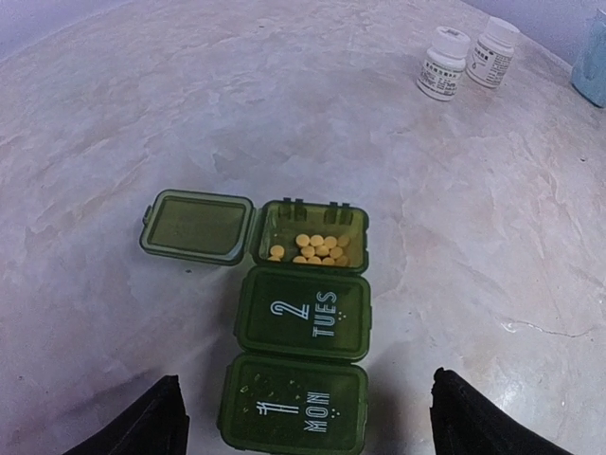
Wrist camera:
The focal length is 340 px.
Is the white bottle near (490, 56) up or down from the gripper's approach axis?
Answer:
up
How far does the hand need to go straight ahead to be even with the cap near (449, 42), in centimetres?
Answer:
15.8
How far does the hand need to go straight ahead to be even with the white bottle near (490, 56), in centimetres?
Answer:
20.0
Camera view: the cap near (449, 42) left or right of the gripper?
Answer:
right
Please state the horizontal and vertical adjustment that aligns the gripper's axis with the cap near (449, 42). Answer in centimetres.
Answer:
9.6 right, 11.7 up
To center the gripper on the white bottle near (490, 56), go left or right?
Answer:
right
